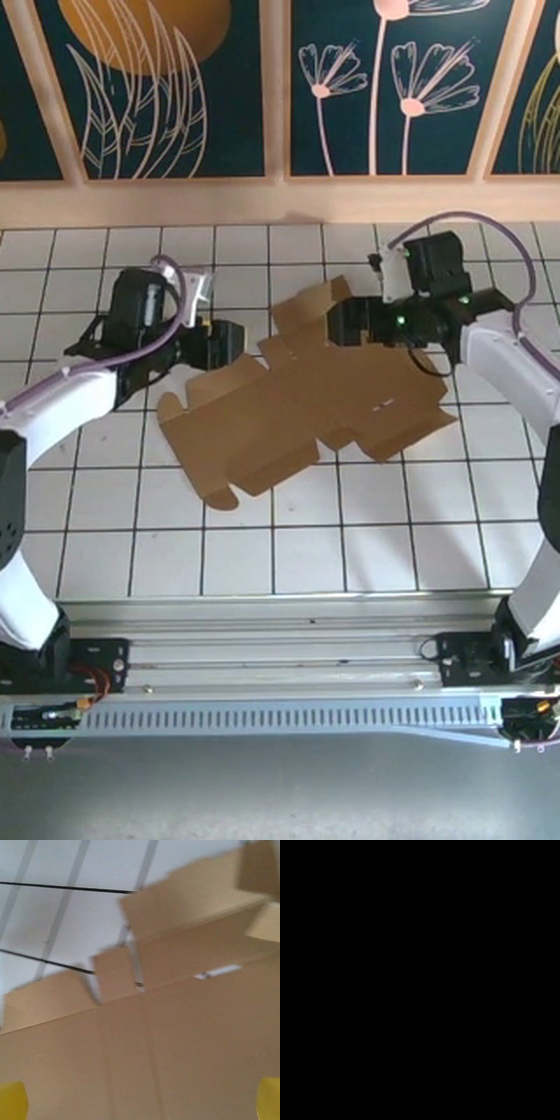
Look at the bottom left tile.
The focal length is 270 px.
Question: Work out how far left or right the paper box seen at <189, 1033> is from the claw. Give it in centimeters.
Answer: 5 to the right

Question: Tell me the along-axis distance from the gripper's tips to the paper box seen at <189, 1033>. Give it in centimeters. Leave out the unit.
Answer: 14

